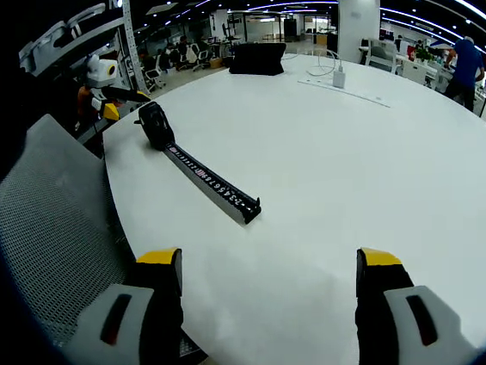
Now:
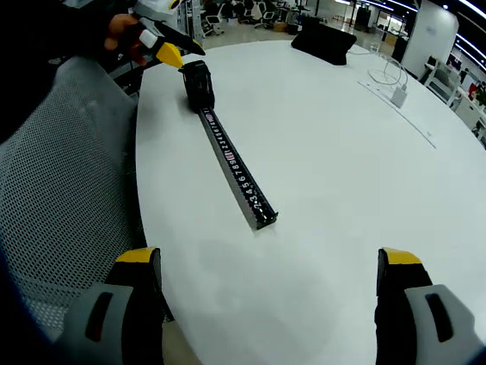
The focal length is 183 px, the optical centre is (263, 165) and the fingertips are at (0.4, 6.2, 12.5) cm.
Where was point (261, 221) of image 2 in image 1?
[248, 214]
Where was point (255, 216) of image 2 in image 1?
[240, 211]
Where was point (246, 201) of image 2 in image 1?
[227, 201]
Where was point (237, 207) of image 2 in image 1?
[220, 211]
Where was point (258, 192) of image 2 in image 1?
[235, 191]
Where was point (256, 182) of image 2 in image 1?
[231, 183]
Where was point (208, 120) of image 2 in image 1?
[173, 151]
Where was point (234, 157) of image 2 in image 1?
[205, 172]
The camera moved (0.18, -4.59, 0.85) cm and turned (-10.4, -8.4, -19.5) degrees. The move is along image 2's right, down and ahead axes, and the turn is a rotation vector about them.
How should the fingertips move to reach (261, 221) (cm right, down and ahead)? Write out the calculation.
Same point in image 1: (248, 214)
Lens distortion: small
Without the rotation = (248, 214) rotated by (10.4, 8.4, 19.5) degrees = (265, 177)
Shift in y = 177 - 221 = -44 px
Pixels from centre = 177 - 165 = 12 px
Depth = (focal length * move down - pixels from centre * move ahead) / shift = (183 * (-4.59) - 12 * 0.85) / (-44) = (-839.97 - 10.2) / (-44) = -850.17 / (-44) = 19.3 cm
Right of the camera = (x - centre x) * depth / focal length = (261 - 263) * 19.3 / 183 = -0.2 cm
Down from the camera = (y - centre y) * depth / focal length = (221 - 165) * 19.3 / 183 = 5.9 cm
Offset = (right, down, depth) - fingertips = (-0.2, 5.9, 19.3) - (0.4, 6.2, 12.5) = (-0.6, -0.3, 6.8) cm
Would the fingertips close on that exact spot? no
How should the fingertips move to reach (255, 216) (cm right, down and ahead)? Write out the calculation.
Same point in image 1: (240, 211)
Lens distortion: small
Without the rotation = (240, 211) rotated by (10.4, 8.4, 19.5) degrees = (259, 172)
Shift in y = 172 - 216 = -44 px
Pixels from centre = 172 - 165 = 7 px
Depth = (focal length * move down - pixels from centre * move ahead) / shift = (183 * (-4.59) - 7 * 0.85) / (-44) = (-839.97 - 5.95) / (-44) = -845.92 / (-44) = 19.2 cm
Right of the camera: about -0.8 cm
Down from the camera: about 5.5 cm
Offset = (right, down, depth) - fingertips = (-0.8, 5.5, 19.2) - (0.4, 6.2, 12.5) = (-1.2, -0.7, 6.7) cm
Would the fingertips close on that exact spot? no
